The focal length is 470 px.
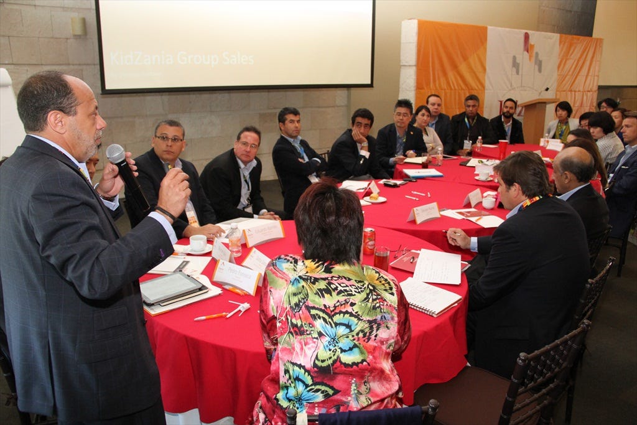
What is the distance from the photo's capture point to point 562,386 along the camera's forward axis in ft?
5.56

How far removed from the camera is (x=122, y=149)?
182 centimetres

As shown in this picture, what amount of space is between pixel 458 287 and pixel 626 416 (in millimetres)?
1323

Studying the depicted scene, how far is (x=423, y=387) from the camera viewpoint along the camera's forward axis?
6.35 ft

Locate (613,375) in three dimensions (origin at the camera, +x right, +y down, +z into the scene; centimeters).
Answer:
(183, 101, 292)

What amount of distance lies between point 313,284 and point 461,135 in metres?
6.16

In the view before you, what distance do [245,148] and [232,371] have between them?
7.73 feet

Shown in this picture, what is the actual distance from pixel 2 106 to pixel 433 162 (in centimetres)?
414

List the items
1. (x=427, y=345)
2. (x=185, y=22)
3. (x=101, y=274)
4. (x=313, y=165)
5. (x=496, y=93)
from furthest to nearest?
1. (x=496, y=93)
2. (x=185, y=22)
3. (x=313, y=165)
4. (x=427, y=345)
5. (x=101, y=274)

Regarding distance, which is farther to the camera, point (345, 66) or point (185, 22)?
point (345, 66)

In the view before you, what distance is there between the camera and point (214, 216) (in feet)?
11.9

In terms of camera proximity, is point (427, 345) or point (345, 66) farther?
point (345, 66)

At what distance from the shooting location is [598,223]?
281 centimetres

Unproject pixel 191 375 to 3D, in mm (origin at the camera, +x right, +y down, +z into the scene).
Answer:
(-487, 626, 1807)

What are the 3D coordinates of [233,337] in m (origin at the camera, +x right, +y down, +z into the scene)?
(-0.32, 0.46, 1.75)

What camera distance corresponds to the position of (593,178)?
10.4 feet

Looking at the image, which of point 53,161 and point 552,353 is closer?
point 53,161

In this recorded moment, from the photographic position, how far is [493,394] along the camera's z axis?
1.89m

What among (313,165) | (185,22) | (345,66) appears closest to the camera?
(313,165)

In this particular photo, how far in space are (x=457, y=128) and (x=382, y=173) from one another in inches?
90.7

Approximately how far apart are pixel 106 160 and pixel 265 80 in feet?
7.40

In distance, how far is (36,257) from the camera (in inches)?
51.7

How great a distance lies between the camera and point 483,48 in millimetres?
8547
